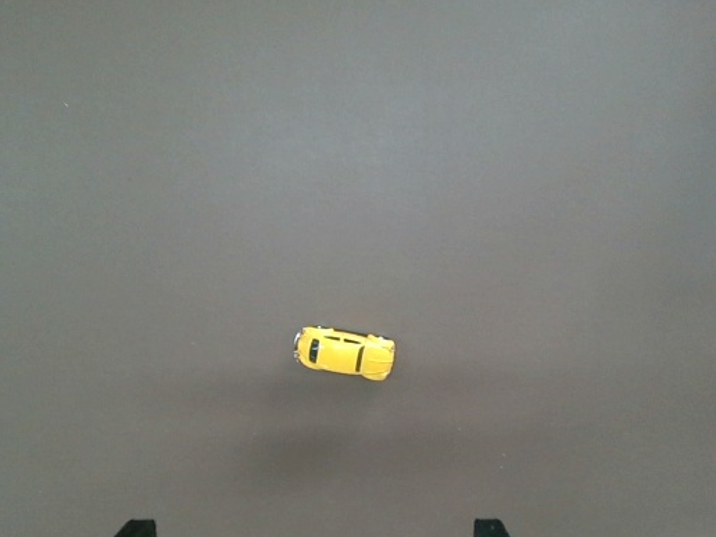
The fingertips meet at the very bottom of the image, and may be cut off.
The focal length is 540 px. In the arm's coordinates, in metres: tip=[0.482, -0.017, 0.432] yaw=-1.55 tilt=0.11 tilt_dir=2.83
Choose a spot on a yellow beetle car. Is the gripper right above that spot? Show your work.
Yellow beetle car: at (326, 348)
Going straight down, the gripper lands at: (356, 305)
Offset right in the image: about -0.032 m
Offset up in the image: about -0.041 m
Image right, in the arm's axes = (cos(yaw), sin(yaw)) = (cos(-1.55), sin(-1.55)) = (0.021, -1.000)
Image up, in the arm's axes = (-sin(yaw), cos(yaw)) = (1.000, 0.021)
Move = offset right * image right + offset up * image up = -0.032 * (0.021, -1.000) + (-0.041) * (1.000, 0.021) = (-0.042, 0.031) m
Target = tip + move = (0.482, -0.017) + (-0.042, 0.031) = (0.440, 0.014) m
Length of the move = sqrt((-0.042)^2 + 0.031^2) = 0.052 m
Lined up (within 0.02 m)? 0.052 >= 0.02, so no
